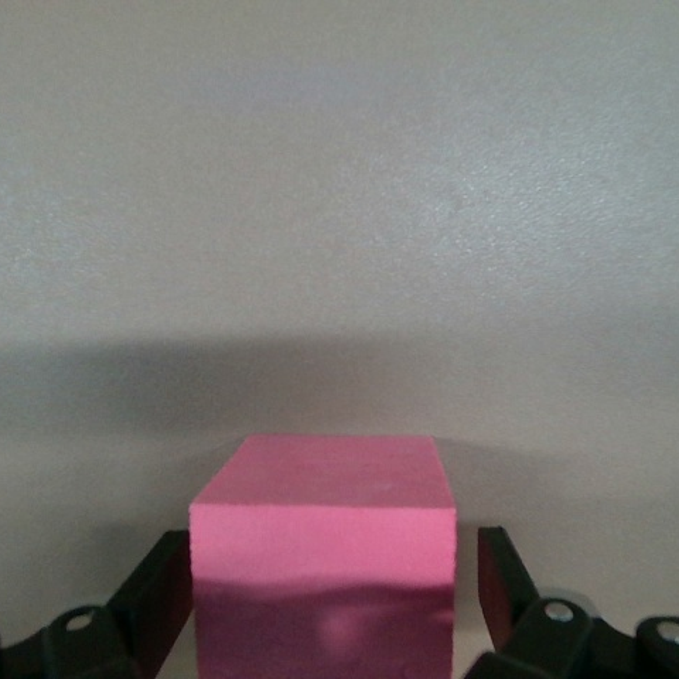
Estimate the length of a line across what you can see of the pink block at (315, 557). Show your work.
Real size: about 5.5 cm
Opposite edges: (191, 557), (454, 557)
Size in the image = 454 - 191 = 263 px
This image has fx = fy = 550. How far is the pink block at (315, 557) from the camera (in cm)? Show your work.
Depth = focal length * real size / size in the image = 550 * 5.5 / 263 = 11.5 cm
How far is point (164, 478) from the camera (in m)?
0.176
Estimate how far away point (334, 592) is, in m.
0.114
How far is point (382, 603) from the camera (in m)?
0.114
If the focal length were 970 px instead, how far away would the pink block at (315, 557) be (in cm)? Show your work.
Depth = focal length * real size / size in the image = 970 * 5.5 / 263 = 20.3 cm
